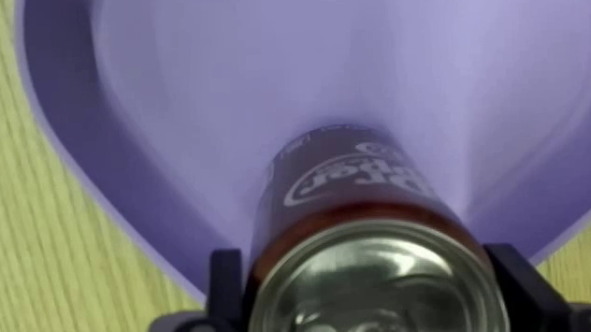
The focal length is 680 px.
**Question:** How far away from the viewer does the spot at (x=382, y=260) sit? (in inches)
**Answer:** 5.6 inches

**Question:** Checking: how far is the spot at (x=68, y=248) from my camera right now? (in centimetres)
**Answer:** 25.2 centimetres

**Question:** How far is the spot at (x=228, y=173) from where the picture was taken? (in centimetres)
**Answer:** 24.6 centimetres

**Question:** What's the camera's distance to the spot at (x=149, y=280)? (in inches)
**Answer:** 10.0 inches

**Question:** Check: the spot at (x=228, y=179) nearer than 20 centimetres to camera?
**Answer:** No

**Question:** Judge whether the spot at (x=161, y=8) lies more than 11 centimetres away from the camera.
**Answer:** Yes

